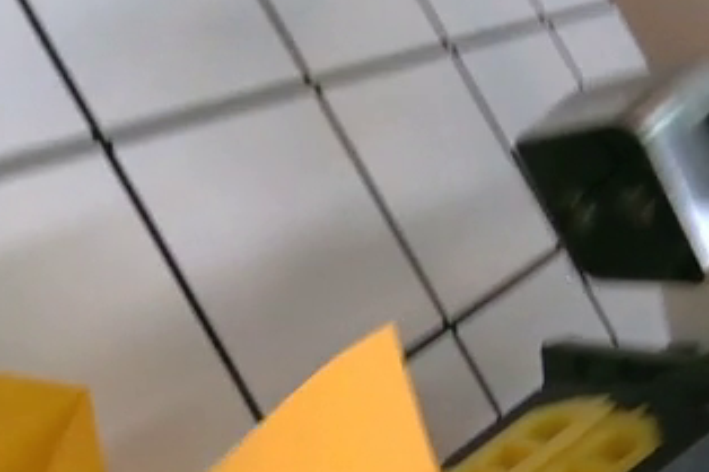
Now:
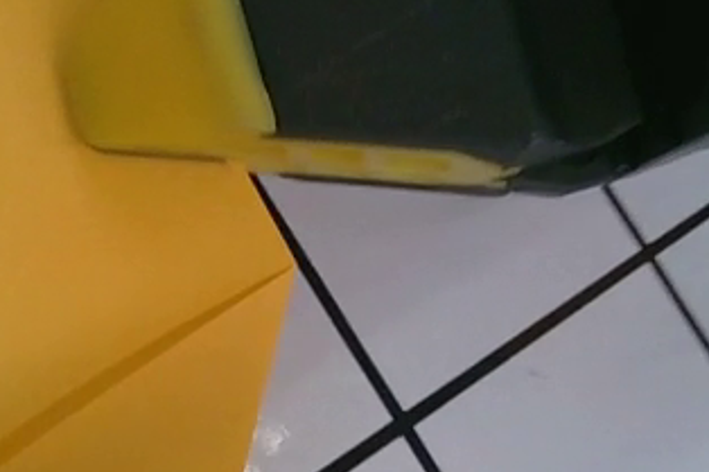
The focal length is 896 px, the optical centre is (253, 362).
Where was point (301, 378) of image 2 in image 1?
out of view
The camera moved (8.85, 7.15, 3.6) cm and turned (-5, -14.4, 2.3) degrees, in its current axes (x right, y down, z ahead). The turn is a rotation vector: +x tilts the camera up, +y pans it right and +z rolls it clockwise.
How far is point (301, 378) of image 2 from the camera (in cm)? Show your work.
Match in image 1: out of view, so can't triangulate
Estimated depth ≈ 20.0 cm
